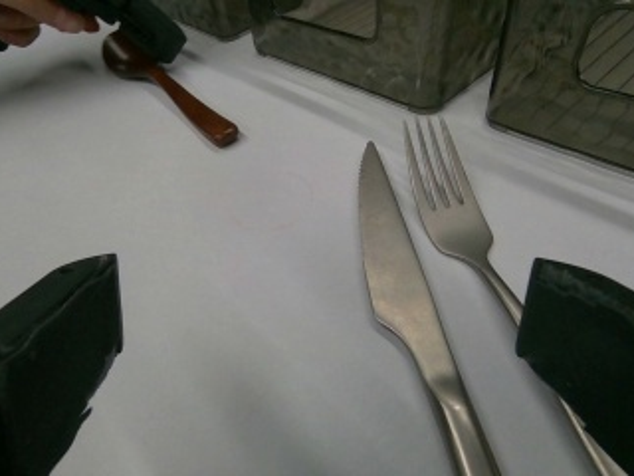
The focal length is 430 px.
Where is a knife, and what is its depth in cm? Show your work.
Location: (399, 292)
Edges: (384, 327), (434, 308)
Size in the image = sqrt((434 - 384)^2 + (327 - 308)^2) = 53 px
True size ≈ 1.9 cm
Distance = focal length * true size / size in the image = 430 * 1.9 / 53 = 15.4 cm
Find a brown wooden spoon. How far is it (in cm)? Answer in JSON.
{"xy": [127, 62], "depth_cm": 30.8}
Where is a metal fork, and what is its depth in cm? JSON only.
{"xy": [454, 223], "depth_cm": 17.7}
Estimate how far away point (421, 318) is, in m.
0.148
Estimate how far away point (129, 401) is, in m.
0.142
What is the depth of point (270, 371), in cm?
14.3
